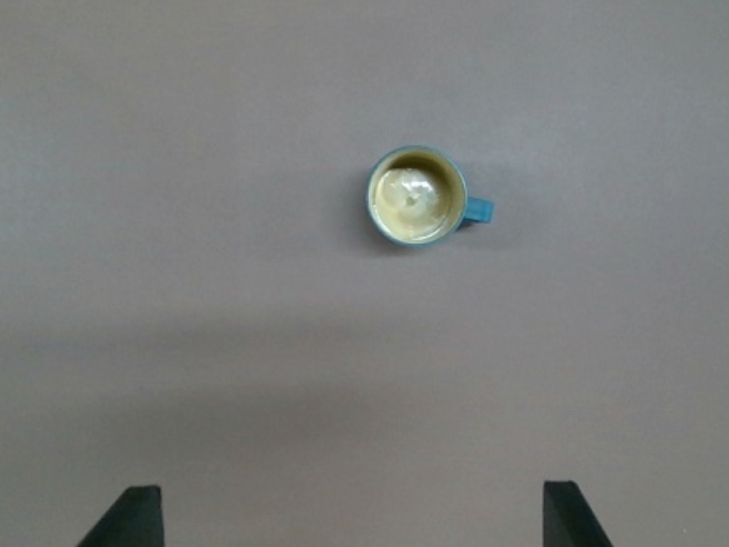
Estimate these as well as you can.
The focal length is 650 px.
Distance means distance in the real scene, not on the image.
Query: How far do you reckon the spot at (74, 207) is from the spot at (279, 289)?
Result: 21.1 cm.
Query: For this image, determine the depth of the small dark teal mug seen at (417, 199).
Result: 58.8 cm.
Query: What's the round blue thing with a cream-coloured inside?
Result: A mug
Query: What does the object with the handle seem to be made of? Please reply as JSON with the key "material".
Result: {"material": "glazed ceramic"}
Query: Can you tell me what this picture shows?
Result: A blue mug with a cream interior sits alone on a plain grey surface, seen from above, with two dark gripper fingertips at the bottom edge.
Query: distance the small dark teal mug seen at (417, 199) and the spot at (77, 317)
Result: 34.8 cm.
